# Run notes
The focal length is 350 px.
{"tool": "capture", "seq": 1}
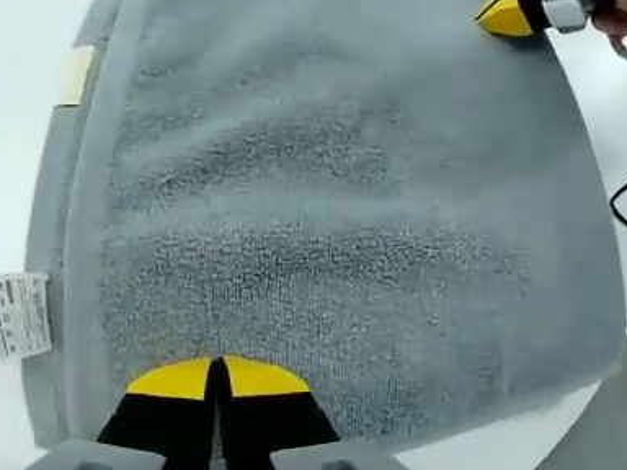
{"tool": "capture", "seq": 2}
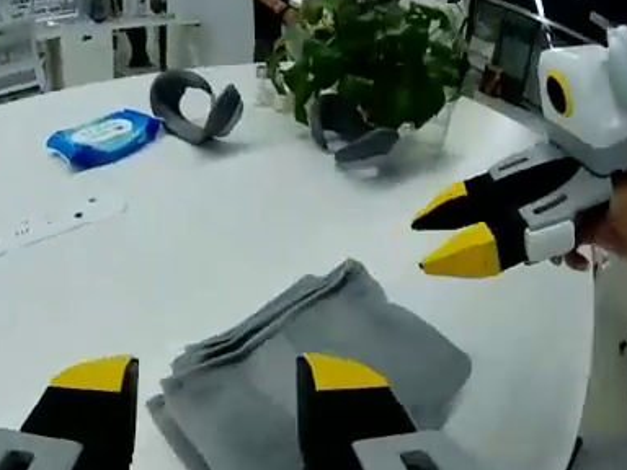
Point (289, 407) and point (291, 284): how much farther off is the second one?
5.5 inches
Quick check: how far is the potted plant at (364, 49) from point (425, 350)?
19.0 inches
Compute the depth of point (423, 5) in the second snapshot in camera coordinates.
20.9 inches
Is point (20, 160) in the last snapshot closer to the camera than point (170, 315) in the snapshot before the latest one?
nope
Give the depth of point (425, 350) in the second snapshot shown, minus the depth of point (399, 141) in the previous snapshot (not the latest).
3.5 inches
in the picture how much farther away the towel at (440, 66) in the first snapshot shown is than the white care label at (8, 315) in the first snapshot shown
3.7 inches
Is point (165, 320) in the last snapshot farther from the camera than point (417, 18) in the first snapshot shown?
yep
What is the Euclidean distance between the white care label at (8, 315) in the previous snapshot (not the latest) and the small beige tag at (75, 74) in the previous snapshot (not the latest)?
4.8 inches
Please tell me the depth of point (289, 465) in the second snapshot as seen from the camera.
6.4 inches
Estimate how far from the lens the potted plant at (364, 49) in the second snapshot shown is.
20.6 inches
